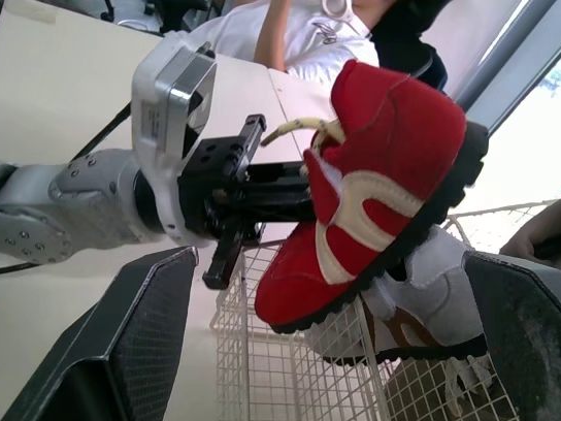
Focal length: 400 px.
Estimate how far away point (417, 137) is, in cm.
12.9
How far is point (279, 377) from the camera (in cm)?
31.0
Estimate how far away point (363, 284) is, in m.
0.16
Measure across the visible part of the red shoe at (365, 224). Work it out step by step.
True size ≈ 10.0 cm
Edge pixels: (327, 314), (425, 84)
Size in pixels = sqrt((425 - 327)^2 + (314 - 84)^2) = 250 px
